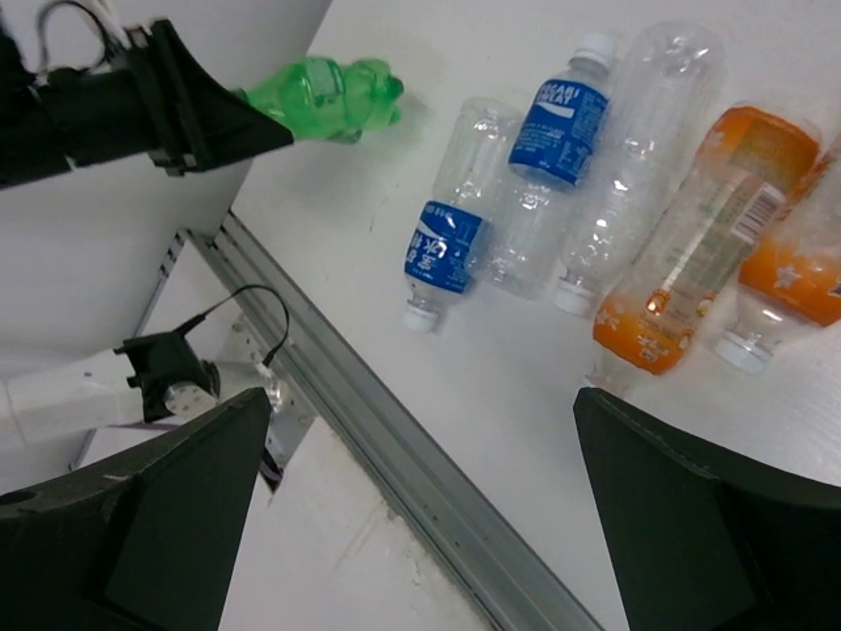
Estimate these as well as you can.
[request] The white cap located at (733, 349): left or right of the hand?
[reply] right
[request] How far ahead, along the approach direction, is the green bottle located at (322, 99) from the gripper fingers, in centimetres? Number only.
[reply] 33.3
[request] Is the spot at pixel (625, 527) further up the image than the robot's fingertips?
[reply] no
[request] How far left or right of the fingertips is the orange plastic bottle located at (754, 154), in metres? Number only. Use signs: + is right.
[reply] +0.203
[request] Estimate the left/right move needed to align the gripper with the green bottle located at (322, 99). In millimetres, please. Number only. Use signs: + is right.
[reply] -80
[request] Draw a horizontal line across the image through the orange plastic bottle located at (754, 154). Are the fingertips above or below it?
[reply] below
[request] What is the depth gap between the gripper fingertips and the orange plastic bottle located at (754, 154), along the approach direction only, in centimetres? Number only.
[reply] 19.8
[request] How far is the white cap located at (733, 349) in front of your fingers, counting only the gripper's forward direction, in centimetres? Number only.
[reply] 11.5
